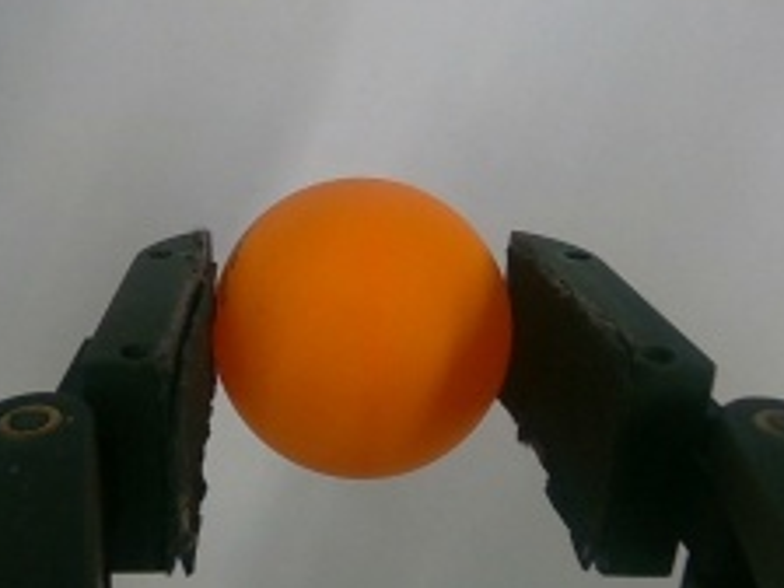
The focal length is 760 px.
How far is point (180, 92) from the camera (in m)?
0.200
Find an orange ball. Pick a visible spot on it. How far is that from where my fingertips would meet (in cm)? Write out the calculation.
Where the fingertips would meet: at (359, 295), depth ≈ 11.4 cm
Orange ball: at (362, 306), depth ≈ 8.1 cm
Ahead = object depth - fingertip depth = 8.1 - 11.4 = -3.3 cm
Right of the fingertips ≈ -0.2 cm
Down from the fingertips ≈ -0.1 cm
Straight-line distance = √(ahead² + right² + down²) = √((-3.3)² + (-0.2)² + (-0.1)²) = 3.3 cm
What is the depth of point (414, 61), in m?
0.198
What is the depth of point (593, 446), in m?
0.070
